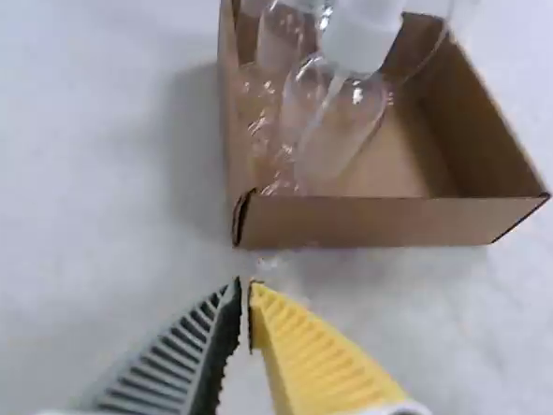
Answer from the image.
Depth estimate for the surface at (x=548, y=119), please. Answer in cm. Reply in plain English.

Looking through the camera, the surface at (x=548, y=119) is about 33.1 cm away.

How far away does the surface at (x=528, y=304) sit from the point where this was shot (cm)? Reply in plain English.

Looking through the camera, the surface at (x=528, y=304) is about 22.9 cm away.

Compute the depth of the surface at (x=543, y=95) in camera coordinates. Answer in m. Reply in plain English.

In this image, the depth of the surface at (x=543, y=95) is roughly 0.349 m.

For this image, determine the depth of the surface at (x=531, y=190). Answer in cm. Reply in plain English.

The distance between the lens and the surface at (x=531, y=190) is 21.2 cm.

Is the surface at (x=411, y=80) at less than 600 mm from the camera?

yes

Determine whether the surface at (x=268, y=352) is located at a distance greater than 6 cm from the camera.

yes

